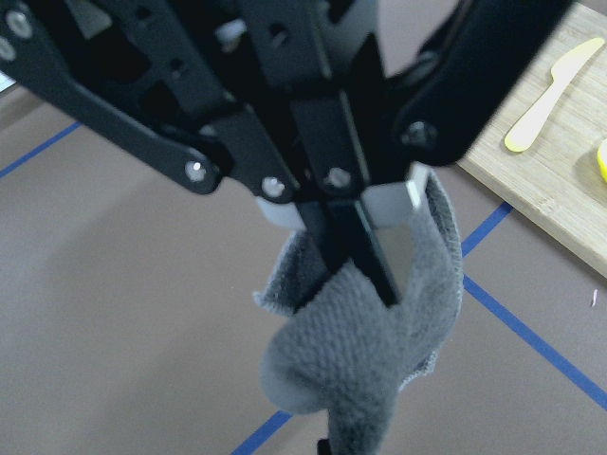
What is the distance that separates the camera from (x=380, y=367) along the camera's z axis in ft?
0.38

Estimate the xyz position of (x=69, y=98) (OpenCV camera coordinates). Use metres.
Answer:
(-0.051, -0.028, 0.096)

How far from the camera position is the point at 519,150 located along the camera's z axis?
1.270 feet

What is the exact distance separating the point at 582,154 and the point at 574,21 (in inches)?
6.91

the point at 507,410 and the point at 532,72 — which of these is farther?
the point at 532,72

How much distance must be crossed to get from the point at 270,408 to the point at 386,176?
0.936 ft

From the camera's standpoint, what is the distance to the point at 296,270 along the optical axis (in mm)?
166

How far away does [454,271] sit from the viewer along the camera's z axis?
0.16 metres

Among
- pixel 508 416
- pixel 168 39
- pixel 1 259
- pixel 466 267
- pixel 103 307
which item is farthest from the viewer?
pixel 1 259

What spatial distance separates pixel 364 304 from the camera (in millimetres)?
112

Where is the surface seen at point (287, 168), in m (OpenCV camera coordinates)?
(-0.004, -0.013, 0.097)

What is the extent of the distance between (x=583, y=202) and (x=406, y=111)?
350 millimetres

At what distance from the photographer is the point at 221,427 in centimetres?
33.1

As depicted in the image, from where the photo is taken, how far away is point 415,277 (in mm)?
145

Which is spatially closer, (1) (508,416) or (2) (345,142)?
(2) (345,142)

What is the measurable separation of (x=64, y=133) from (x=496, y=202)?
1.537 ft

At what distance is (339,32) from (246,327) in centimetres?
31.7

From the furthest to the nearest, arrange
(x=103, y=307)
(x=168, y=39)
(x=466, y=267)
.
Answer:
(x=103, y=307), (x=466, y=267), (x=168, y=39)

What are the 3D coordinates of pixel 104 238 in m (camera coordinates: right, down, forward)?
(-0.194, 0.012, 0.427)

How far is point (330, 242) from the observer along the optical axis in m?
0.11

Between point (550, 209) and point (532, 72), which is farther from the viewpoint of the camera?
point (532, 72)

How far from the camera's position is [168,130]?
10.0cm
